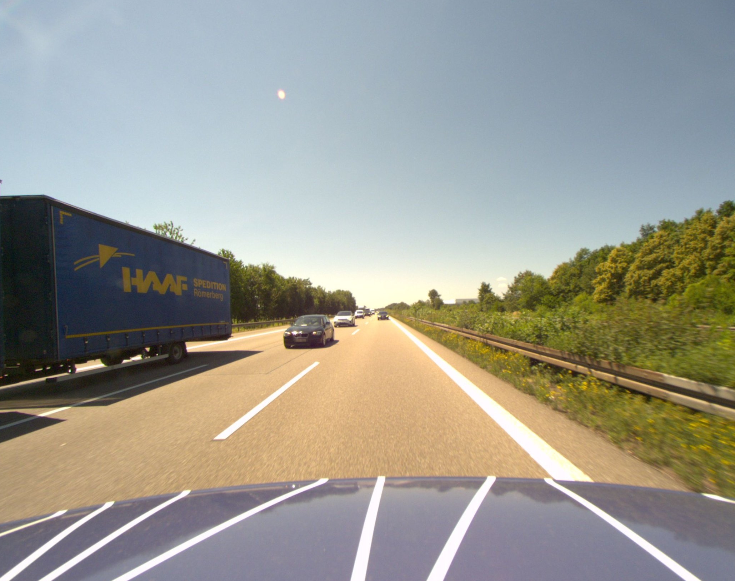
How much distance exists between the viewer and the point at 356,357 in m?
11.5

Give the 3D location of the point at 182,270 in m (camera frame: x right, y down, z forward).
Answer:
(-6.09, -0.61, 11.15)

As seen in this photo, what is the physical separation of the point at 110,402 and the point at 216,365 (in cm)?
411

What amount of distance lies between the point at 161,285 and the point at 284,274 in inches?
2006

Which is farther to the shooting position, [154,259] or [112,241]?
[154,259]

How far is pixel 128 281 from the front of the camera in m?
8.79

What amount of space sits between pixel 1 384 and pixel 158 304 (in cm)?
413

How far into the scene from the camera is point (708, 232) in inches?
1435

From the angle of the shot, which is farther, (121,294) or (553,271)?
(553,271)

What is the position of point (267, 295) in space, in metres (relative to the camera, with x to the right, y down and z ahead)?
(-15.07, 0.93, 50.46)

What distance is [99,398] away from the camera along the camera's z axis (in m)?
6.96

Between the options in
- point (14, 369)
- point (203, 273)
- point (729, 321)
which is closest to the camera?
point (14, 369)

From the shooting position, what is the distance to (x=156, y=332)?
31.6 ft

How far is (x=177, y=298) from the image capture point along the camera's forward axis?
10699mm

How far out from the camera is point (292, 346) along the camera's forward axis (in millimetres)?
13833

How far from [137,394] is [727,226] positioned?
168ft

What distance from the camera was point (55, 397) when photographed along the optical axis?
23.7 feet

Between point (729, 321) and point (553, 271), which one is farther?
point (553, 271)

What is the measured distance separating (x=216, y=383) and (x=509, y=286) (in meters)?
72.1

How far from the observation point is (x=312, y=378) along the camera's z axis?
811 centimetres

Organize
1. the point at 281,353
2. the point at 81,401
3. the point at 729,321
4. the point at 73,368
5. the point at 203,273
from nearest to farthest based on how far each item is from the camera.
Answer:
the point at 81,401, the point at 73,368, the point at 203,273, the point at 281,353, the point at 729,321

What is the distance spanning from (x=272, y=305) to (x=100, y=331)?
4743 centimetres

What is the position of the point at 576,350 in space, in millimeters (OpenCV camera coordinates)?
(3815, 1106, 5670)
